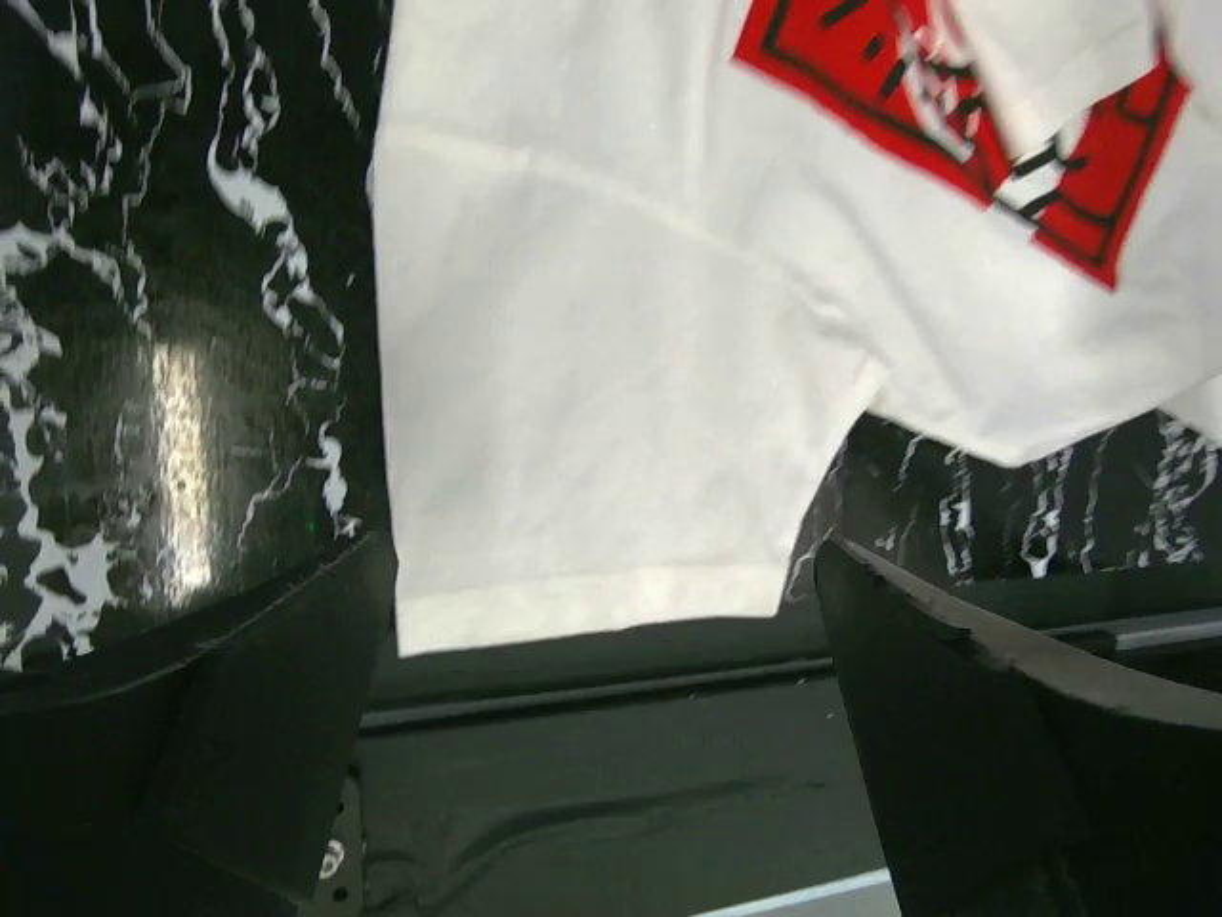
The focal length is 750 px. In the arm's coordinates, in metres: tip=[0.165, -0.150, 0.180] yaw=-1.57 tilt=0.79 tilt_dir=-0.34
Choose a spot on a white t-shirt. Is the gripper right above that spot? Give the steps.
White t-shirt: at (684, 230)
Where the gripper would land: (474, 459)
Error right in the picture ≈ 0.093 m
Error up in the picture ≈ 0.099 m
Picture right, in the arm's axes = (cos(yaw), sin(yaw)) = (cos(-1.57), sin(-1.57)) = (0.001, -1.000)
Picture up, in the arm's axes = (-sin(yaw), cos(yaw)) = (1.000, 0.001)
Move = error right · picture right + error up · picture up = 0.093 · (0.001, -1.000) + 0.099 · (1.000, 0.001) = (0.099, -0.093) m
New position = tip + move = (0.165, -0.150) + (0.099, -0.093) = (0.264, -0.243) m
Distance to move = √(0.099² + (-0.093)²) = 0.136 m
Lined up (within 0.02 m)? 0.136 ≥ 0.02, so no
